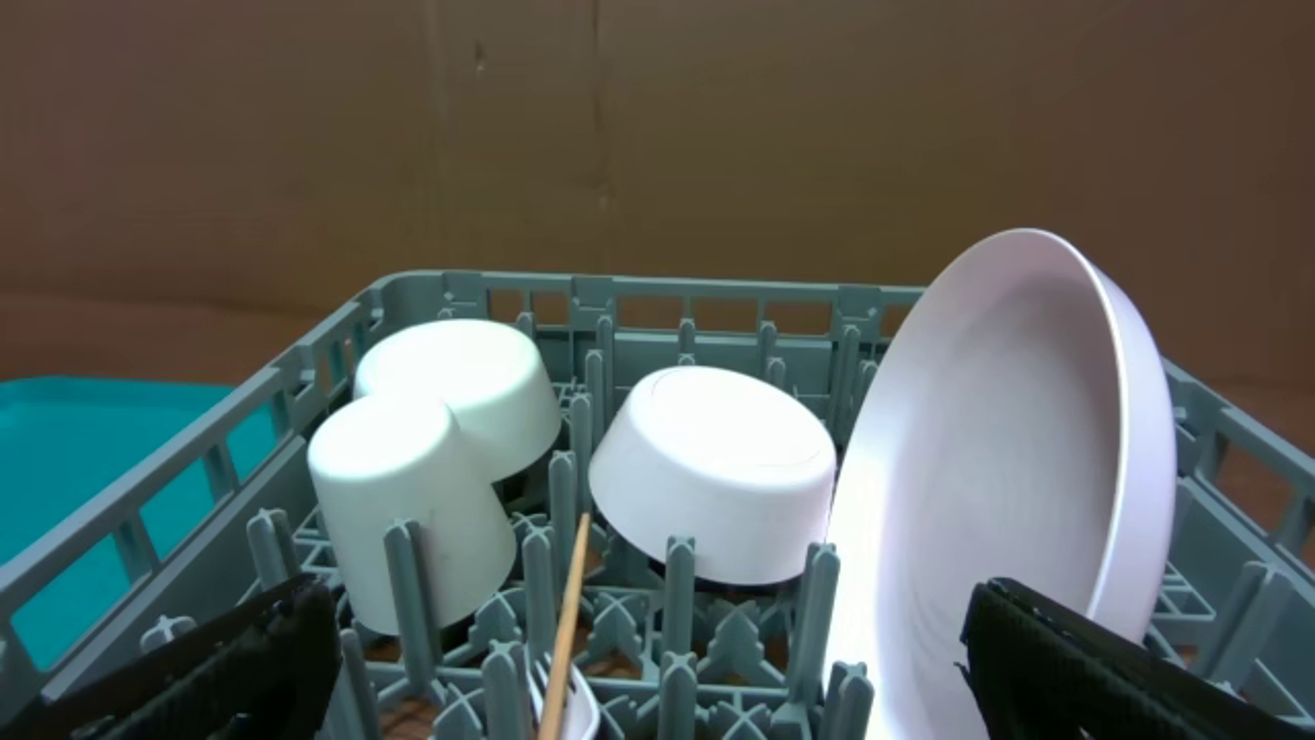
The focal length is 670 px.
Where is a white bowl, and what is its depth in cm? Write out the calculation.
Location: (714, 459)
Edges: (610, 430), (825, 518)
Apparent span = sqrt((825 - 610)**2 + (518 - 430)**2) = 232 px
Real span ~ 10.1 cm
Distance = focal length * real span / apparent span = 670 * 10.1 / 232 = 29.2 cm
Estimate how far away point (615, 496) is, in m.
0.291
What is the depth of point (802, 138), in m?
0.554
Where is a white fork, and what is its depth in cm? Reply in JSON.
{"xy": [582, 706], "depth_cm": 24.3}
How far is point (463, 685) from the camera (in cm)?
27.9
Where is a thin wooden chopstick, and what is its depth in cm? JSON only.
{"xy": [559, 669], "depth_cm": 24.5}
